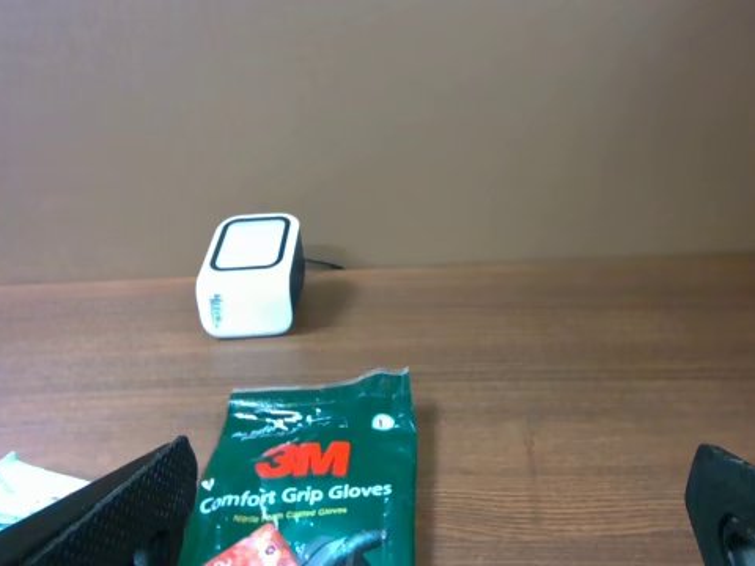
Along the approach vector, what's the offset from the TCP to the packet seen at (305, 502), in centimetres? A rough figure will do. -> 14 centimetres.
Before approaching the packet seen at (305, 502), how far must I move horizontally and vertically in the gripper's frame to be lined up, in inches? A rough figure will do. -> 3 inches left and 7 inches down.
